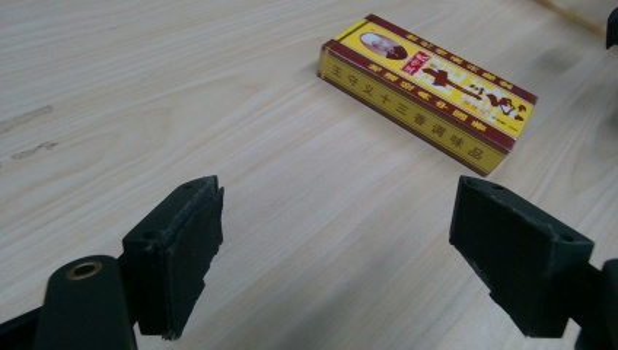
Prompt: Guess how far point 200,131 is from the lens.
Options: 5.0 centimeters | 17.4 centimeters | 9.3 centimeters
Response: 17.4 centimeters

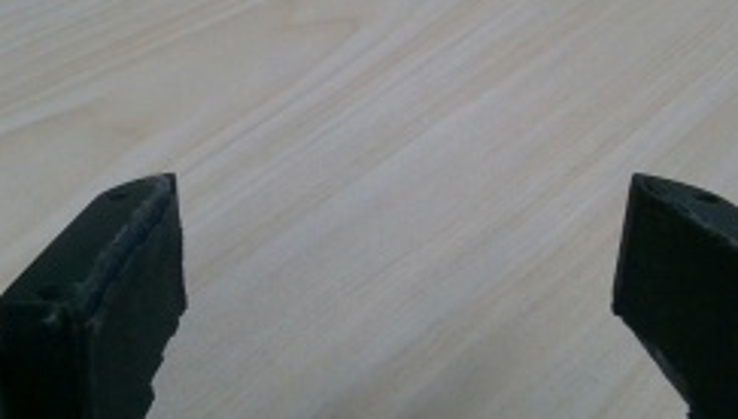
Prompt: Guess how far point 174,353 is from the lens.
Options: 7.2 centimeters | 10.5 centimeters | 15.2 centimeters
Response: 15.2 centimeters

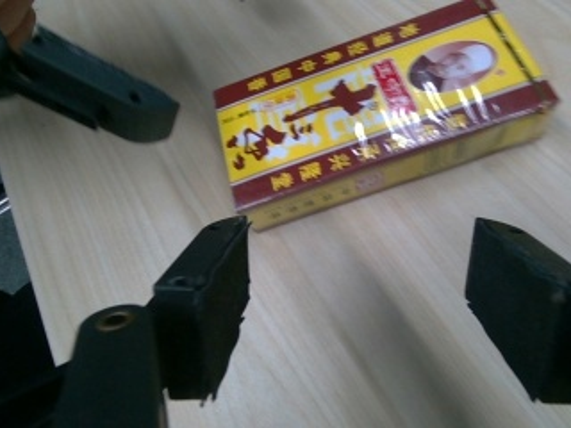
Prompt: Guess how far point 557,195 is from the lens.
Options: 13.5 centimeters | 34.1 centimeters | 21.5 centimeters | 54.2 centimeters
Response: 13.5 centimeters

